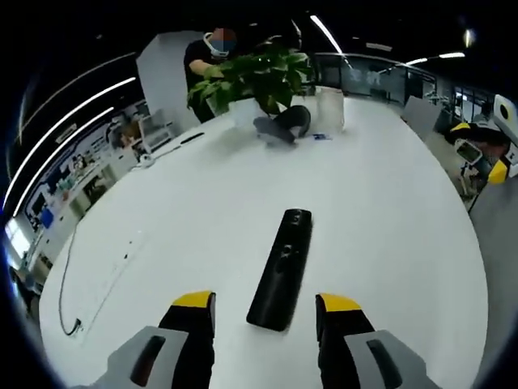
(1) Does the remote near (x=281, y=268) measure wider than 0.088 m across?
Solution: no
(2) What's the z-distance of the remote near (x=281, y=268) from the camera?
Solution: approximately 17 cm
